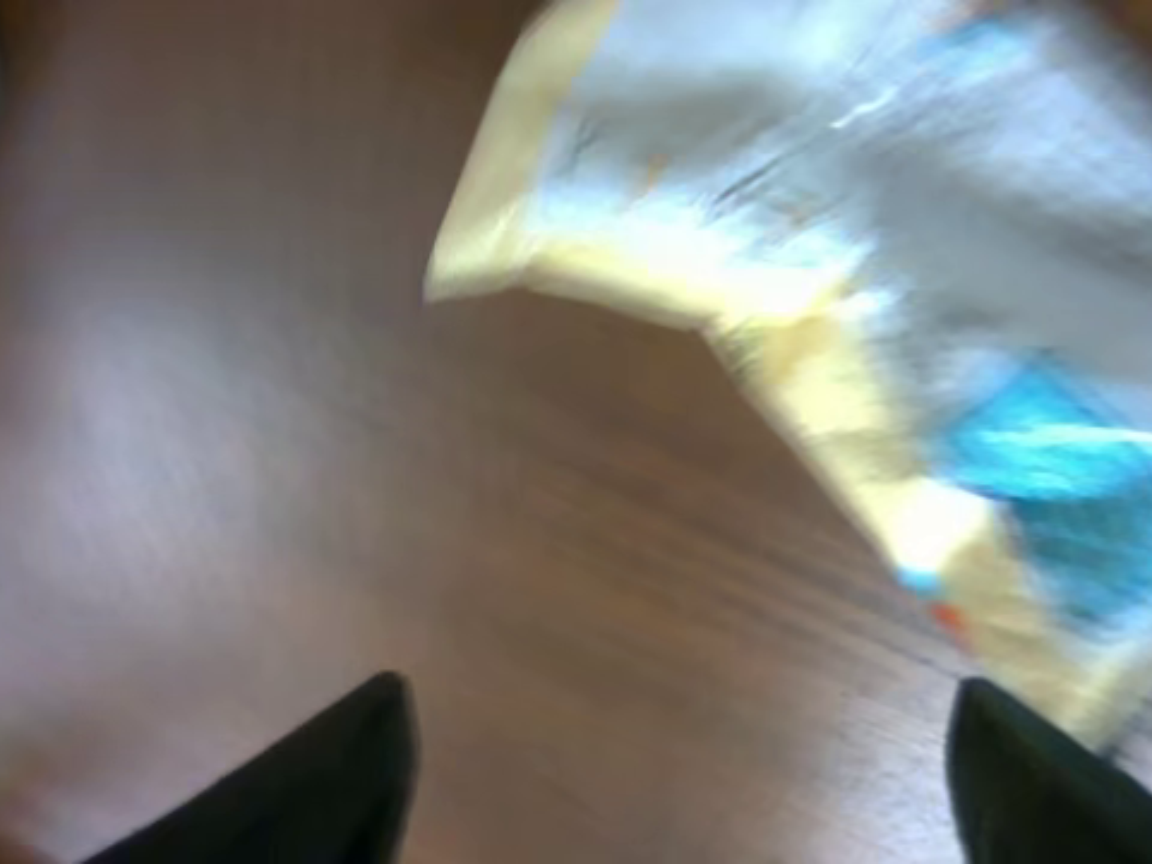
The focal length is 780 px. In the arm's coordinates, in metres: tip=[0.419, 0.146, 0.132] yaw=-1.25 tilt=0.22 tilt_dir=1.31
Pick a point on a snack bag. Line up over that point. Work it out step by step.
Snack bag: at (891, 188)
Going straight down, the gripper lands at: (774, 403)
Error right in the image ≈ 0.029 m
Error up in the image ≈ 0.061 m
Image right, in the arm's axes = (cos(yaw), sin(yaw)) = (cos(-1.25), sin(-1.25)) = (0.315, -0.949)
Image up, in the arm's axes = (-sin(yaw), cos(yaw)) = (0.949, 0.315)
Move = error right * image right + error up * image up = 0.029 * (0.315, -0.949) + 0.061 * (0.949, 0.315) = (0.067, -0.008) m
New position = tip + move = (0.419, 0.146) + (0.067, -0.008) = (0.486, 0.138) m
Length of the move = sqrt(0.067^2 + (-0.008)^2) = 0.067 m
Lined up before the move (within 0.02 m)? 0.067 >= 0.02, so no
